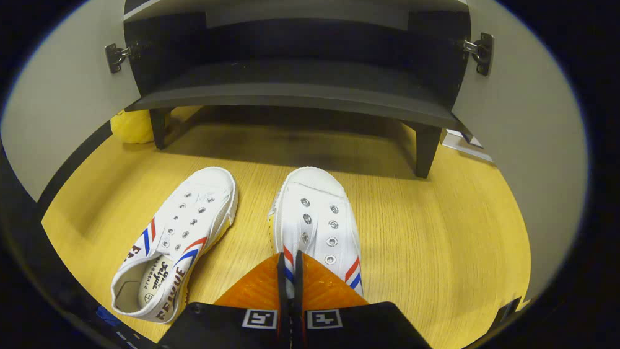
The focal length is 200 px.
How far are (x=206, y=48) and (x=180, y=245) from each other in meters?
0.479

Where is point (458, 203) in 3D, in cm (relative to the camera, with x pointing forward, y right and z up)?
(24.2, 23.3, -5.0)

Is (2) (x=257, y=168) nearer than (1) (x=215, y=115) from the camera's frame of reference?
Yes

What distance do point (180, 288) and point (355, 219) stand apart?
0.202 m

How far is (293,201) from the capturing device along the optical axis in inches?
6.47

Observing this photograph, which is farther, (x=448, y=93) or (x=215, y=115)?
(x=215, y=115)

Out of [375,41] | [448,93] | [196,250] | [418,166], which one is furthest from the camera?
[375,41]

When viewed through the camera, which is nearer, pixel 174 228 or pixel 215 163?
pixel 174 228

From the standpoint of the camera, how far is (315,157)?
11.65 inches

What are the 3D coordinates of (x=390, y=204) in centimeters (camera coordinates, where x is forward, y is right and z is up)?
(23.9, 10.4, -4.3)

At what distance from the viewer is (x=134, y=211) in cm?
19.7

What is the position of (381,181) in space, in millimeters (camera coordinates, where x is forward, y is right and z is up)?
(268, 102, -11)

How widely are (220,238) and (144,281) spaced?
10.6cm

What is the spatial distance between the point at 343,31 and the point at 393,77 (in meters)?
0.178

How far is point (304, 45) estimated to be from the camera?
0.350 meters

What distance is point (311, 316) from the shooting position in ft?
0.207

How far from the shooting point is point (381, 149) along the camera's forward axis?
0.321 meters

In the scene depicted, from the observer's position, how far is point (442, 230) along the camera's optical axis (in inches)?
8.24

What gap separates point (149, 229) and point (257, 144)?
0.724 feet

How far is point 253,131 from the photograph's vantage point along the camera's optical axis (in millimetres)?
339

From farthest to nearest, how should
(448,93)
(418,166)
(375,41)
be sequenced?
(375,41) > (418,166) > (448,93)

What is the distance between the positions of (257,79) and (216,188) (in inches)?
6.65

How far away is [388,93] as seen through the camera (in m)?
0.214
